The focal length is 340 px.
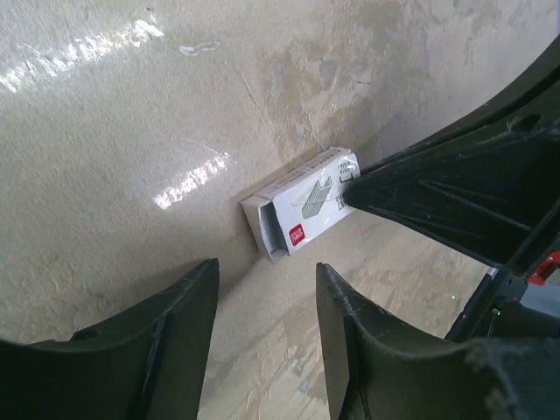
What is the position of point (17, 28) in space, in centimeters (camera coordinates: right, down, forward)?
(-7.7, -5.3, 9.8)

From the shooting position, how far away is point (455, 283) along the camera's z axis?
31.9 centimetres

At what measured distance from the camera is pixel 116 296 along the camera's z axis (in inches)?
5.06

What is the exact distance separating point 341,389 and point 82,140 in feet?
0.361

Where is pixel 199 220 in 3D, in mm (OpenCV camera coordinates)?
(-36, 3, 144)

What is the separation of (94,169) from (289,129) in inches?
3.43

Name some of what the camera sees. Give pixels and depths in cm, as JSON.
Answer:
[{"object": "staples", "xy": [301, 204], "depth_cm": 15.8}]

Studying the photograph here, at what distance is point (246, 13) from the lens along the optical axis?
5.54 inches

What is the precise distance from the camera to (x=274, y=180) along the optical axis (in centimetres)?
16.1

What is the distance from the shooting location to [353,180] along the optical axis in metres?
0.171

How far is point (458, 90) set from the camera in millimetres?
260

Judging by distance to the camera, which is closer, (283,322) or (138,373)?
(138,373)

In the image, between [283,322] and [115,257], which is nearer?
[115,257]

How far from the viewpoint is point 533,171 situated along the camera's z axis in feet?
0.434

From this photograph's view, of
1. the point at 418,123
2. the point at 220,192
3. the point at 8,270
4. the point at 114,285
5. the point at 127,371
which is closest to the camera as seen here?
the point at 127,371

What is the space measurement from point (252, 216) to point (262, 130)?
0.040 metres

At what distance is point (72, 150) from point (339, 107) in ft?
0.421

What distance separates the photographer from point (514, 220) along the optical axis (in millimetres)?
144
